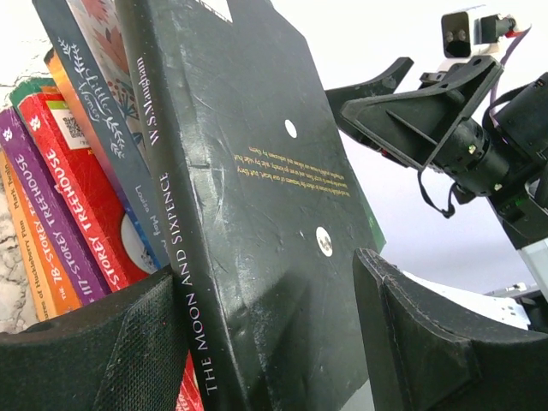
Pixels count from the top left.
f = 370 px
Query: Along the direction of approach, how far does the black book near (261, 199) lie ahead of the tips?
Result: 1.1 cm
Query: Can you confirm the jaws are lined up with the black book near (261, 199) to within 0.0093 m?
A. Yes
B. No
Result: B.
